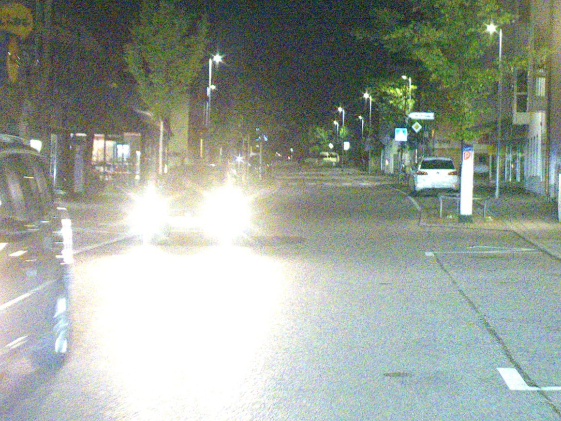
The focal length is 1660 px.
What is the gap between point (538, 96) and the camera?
2680 inches

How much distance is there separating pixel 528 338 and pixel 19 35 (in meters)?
31.3

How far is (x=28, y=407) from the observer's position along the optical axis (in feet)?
34.0

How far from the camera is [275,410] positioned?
1030 centimetres

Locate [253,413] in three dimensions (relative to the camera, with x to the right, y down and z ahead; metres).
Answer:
(-0.17, 1.23, 10.20)

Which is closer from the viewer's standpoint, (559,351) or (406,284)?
(559,351)

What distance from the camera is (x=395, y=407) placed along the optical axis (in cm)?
1044

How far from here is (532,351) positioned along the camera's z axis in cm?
1352

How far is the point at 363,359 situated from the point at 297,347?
39.8 inches

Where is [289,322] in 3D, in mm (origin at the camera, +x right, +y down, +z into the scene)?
(91, 1055, 15786)

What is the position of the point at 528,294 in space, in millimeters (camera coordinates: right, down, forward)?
(2862, 970, 19055)

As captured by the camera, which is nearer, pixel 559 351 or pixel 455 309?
pixel 559 351

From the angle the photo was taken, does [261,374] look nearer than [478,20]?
Yes

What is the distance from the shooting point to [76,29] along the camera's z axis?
6497 cm

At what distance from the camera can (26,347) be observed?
407 inches

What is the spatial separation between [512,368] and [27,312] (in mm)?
3981

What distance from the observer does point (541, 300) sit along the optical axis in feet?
60.0

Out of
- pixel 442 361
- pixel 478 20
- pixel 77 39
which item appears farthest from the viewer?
pixel 77 39

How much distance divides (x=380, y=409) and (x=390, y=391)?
80 cm

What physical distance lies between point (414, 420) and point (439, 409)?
1.53 ft

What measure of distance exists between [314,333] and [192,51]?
27.4 m

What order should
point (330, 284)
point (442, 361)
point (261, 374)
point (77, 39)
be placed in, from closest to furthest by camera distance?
point (261, 374) → point (442, 361) → point (330, 284) → point (77, 39)

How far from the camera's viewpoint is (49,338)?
36.2ft
